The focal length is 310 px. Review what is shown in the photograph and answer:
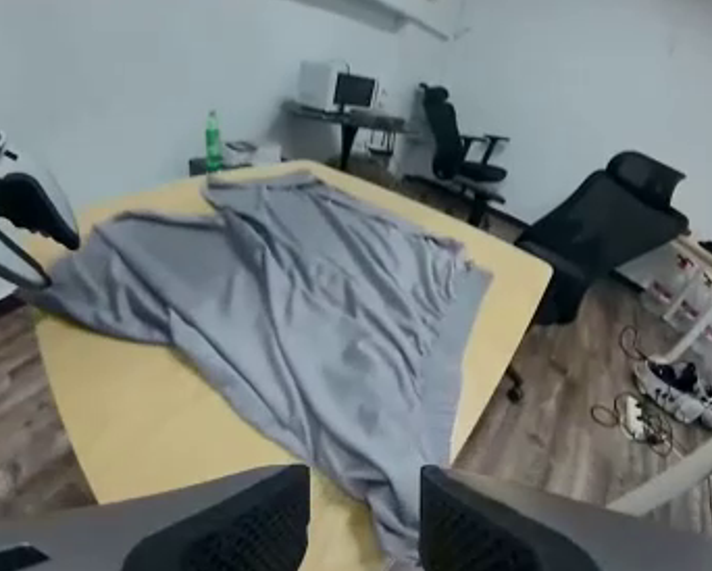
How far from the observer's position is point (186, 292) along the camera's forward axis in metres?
0.293

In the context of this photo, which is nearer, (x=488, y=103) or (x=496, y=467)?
(x=496, y=467)

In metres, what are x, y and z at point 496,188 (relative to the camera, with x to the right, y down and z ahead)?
(1.445, -1.018, 3.076)

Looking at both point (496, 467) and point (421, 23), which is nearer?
point (496, 467)

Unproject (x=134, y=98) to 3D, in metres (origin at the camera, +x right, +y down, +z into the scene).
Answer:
(-1.020, -0.877, 1.197)

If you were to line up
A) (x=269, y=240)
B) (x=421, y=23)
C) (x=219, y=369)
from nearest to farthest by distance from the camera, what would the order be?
(x=219, y=369)
(x=269, y=240)
(x=421, y=23)

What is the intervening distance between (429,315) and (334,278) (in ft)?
0.374

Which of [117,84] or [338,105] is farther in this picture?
[338,105]

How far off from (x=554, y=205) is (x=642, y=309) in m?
1.263

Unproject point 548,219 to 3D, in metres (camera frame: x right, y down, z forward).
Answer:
(0.858, -0.305, 1.283)

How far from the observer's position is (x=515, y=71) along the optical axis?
2.511 m

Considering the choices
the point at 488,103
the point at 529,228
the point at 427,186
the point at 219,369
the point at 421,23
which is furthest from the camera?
the point at 427,186

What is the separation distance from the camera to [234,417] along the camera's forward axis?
7.75 inches

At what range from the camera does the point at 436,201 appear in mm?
3171

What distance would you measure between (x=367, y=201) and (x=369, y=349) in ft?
1.217

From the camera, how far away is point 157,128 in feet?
4.452

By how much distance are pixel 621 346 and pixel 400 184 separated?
2.543m

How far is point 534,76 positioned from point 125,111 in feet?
10.348

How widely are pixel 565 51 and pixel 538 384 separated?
2.863 m

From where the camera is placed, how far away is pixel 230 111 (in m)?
1.631

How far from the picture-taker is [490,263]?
0.458 metres

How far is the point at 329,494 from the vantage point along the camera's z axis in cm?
17.0

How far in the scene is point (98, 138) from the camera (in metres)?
1.155
